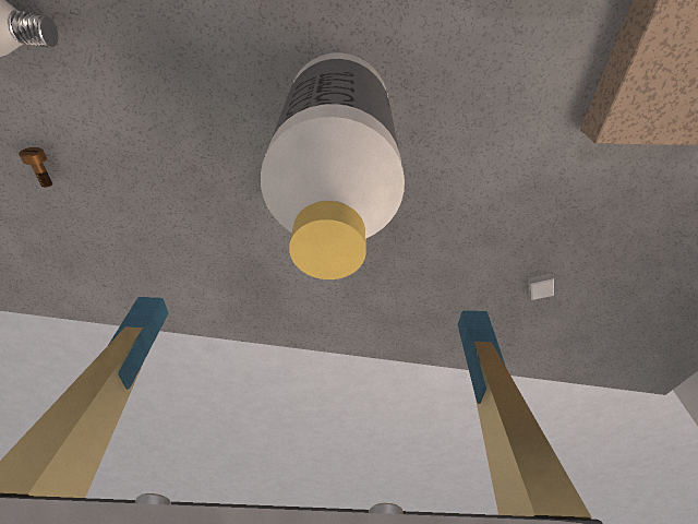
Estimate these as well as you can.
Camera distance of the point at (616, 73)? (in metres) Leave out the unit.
0.246

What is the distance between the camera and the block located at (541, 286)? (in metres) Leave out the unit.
0.372

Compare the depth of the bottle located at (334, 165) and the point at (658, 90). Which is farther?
point at (658, 90)

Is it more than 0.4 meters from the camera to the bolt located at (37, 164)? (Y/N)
N.

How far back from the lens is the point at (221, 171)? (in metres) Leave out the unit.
0.309

